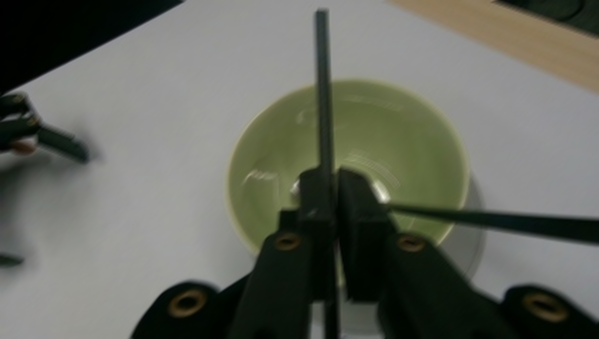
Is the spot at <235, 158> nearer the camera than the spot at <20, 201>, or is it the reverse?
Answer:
The spot at <235, 158>
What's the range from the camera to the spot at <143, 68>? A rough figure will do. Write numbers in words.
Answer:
Three hundred fifty-one millimetres
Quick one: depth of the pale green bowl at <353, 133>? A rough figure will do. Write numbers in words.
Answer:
Two hundred nine millimetres
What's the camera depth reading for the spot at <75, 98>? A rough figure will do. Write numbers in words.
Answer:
Three hundred forty-two millimetres
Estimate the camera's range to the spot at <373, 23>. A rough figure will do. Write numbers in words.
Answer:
Three hundred twenty-eight millimetres
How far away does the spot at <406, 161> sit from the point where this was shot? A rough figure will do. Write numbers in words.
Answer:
One hundred ninety-four millimetres
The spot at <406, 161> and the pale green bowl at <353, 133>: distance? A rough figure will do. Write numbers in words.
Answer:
Thirty-nine millimetres
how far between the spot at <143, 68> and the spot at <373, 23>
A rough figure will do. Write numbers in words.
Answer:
Two hundred sixty-three millimetres
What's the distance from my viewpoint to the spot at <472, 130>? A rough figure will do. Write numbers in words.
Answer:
Two hundred thirty-seven millimetres
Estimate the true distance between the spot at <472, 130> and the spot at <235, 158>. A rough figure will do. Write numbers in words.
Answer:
One hundred eighty-four millimetres
